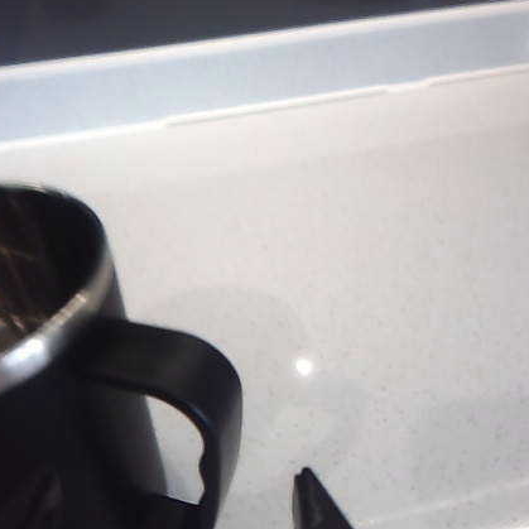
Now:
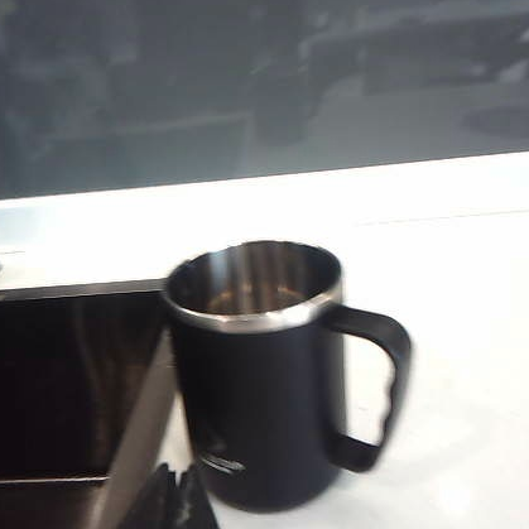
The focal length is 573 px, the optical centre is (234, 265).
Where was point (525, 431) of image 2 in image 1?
[401, 409]
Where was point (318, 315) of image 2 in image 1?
[52, 361]
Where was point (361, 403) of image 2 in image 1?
hidden
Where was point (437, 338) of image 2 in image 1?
[278, 280]
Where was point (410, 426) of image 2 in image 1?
[253, 429]
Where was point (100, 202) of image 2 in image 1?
out of view
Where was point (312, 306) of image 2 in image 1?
[34, 348]
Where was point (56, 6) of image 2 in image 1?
out of view
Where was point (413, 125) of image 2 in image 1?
out of view
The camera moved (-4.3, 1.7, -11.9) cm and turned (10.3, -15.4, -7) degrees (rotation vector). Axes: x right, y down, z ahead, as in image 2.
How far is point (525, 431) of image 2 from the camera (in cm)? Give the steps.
Same point in image 1: (401, 409)
Lens distortion: small
Corrected for the turn = (401, 409) rotated by (-10.3, 15.4, 7) degrees = (577, 587)
Disparity in y = 587 − 431 = 156 px
Pixels from centre = 587 − 265 = 322 px
Depth = (focal length × move down − pixels from centre × move ahead) / disparity = (573 × 1.7 − 322 × (-11.9)) / 156 = (974.1 − (-3831.8)) / 156 = 4805.9 / 156 = 30.8 cm
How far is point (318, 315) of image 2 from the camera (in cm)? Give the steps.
Same point in image 1: (52, 361)
Lens distortion: small
Corrected for the turn = (52, 361) rotated by (-10.3, 15.4, 7) degrees = (191, 450)
Disparity in y = 450 − 315 = 135 px
Pixels from centre = 450 − 265 = 185 px
Depth = (focal length × move down − pixels from centre × move ahead) / disparity = (573 × 1.7 − 185 × (-11.9)) / 135 = (974.1 − (-2201.5)) / 135 = 3175.6 / 135 = 23.5 cm
